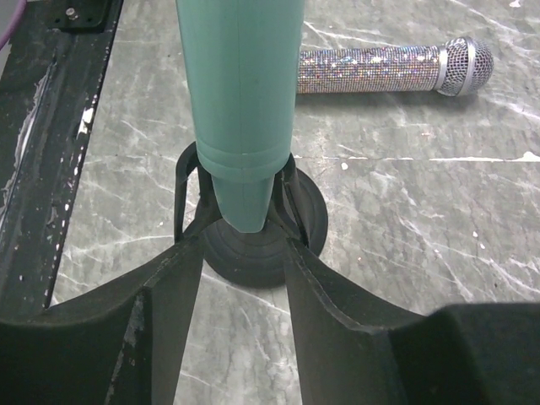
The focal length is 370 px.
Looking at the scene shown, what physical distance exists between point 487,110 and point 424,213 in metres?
0.123

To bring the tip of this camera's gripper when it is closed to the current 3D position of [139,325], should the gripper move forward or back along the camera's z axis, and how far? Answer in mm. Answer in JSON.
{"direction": "back", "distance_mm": 67}

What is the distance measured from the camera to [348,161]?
0.339 meters

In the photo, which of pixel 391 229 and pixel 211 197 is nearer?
pixel 211 197

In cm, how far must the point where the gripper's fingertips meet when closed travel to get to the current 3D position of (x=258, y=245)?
15.2

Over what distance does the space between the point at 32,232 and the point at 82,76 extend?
17.7 cm

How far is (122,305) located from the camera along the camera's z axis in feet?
0.253

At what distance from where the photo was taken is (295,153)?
1.135ft

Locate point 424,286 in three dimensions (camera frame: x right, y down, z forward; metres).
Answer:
(0.124, 0.067, 0.299)

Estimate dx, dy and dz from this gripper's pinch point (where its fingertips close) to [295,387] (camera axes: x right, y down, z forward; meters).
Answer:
(0.032, 0.123, 0.130)

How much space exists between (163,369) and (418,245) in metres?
0.259

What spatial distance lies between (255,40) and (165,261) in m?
0.070

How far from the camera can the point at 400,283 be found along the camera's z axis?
0.301 m

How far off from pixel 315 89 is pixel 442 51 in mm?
113

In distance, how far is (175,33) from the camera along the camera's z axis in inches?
15.90

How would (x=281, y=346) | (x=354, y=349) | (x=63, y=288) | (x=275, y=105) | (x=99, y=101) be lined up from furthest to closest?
(x=99, y=101) > (x=63, y=288) > (x=281, y=346) > (x=275, y=105) > (x=354, y=349)

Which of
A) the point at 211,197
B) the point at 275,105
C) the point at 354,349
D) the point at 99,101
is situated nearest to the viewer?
the point at 354,349

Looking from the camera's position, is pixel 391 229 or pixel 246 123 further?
pixel 391 229

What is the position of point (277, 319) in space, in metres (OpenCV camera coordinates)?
(0.005, 0.094, 0.296)

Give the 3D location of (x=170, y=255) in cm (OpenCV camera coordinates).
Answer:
(-3.3, 1.7, 12.0)

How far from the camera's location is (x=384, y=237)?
1.031 ft

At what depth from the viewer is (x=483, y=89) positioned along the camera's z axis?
1.171ft

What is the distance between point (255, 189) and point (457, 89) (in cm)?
28.5

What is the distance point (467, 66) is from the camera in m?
0.314

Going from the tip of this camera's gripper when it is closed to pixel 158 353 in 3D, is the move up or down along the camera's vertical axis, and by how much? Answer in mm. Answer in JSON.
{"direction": "down", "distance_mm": 23}

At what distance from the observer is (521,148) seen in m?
0.334
